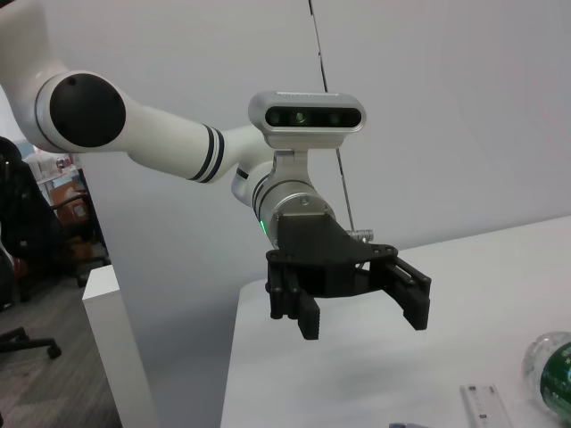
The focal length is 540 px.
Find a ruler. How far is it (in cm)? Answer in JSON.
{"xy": [483, 401], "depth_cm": 44.9}
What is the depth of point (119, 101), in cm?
44.9
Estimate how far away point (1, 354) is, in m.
2.679
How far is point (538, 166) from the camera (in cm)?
84.6
